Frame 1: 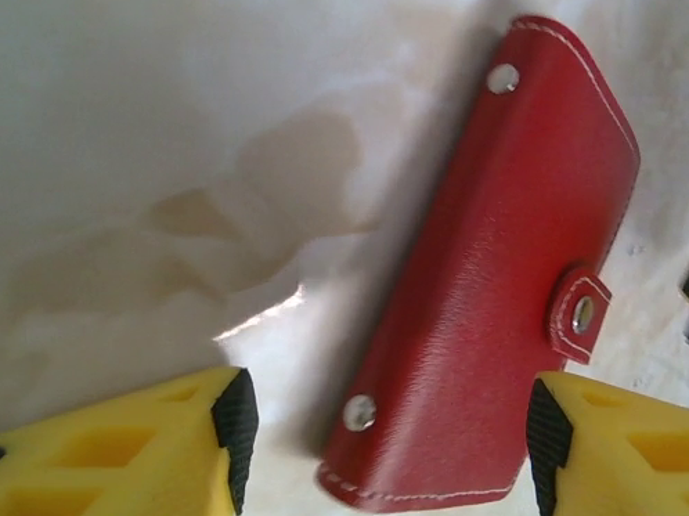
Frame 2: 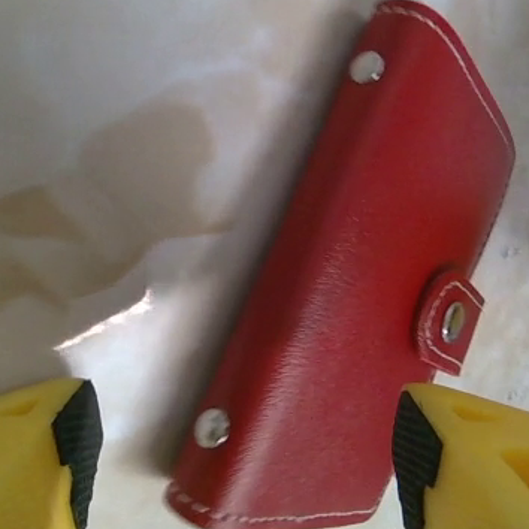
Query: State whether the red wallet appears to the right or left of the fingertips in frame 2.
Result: Right.
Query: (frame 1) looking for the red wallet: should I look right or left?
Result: Right.
